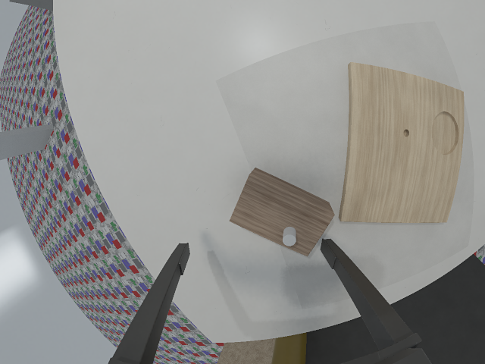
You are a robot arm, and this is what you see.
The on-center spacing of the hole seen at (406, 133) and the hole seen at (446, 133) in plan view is 48 millimetres.
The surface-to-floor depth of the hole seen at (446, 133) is 4 millimetres.
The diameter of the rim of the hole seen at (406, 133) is 6 millimetres.
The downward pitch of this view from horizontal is 70°.
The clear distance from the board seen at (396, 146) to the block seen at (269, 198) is 11 millimetres.
